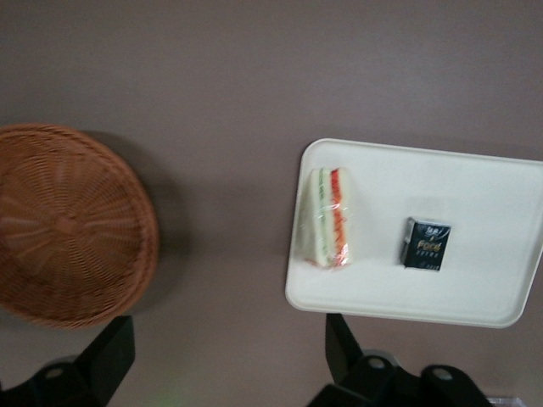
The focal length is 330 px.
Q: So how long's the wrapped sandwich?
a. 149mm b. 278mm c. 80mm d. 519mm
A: a
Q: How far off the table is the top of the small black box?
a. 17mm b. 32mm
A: b
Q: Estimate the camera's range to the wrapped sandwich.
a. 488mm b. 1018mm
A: a
